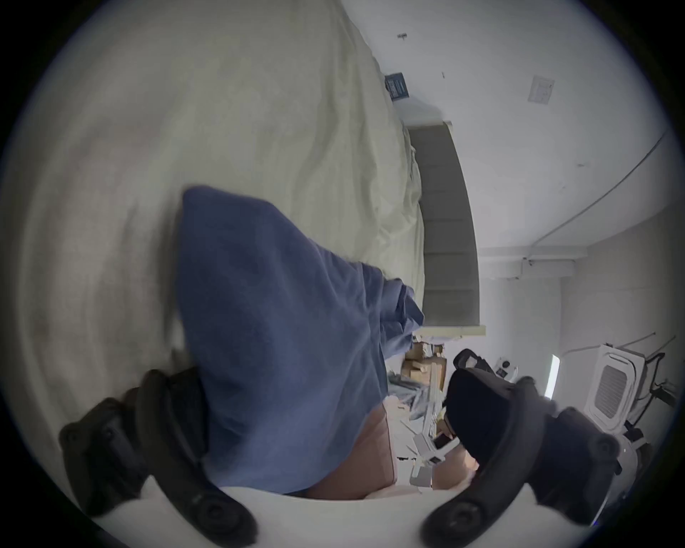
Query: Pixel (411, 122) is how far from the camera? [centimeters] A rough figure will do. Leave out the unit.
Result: 97
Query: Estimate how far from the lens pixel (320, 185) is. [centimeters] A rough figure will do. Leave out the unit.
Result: 16
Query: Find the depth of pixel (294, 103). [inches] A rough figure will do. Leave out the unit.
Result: 5
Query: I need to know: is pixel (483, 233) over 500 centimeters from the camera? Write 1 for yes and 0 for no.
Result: 0
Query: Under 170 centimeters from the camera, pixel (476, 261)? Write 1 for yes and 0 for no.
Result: 1
